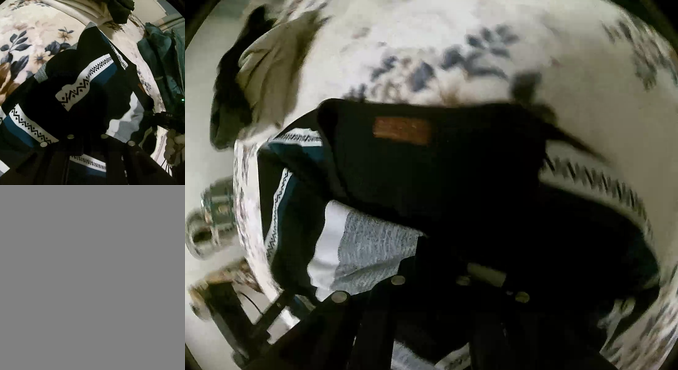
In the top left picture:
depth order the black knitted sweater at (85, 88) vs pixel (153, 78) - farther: Pixel (153, 78)
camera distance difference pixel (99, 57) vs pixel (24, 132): 0.075 meters
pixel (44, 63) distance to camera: 0.128 meters
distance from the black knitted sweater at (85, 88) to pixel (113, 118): 0.088 meters
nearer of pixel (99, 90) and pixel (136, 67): Pixel (99, 90)
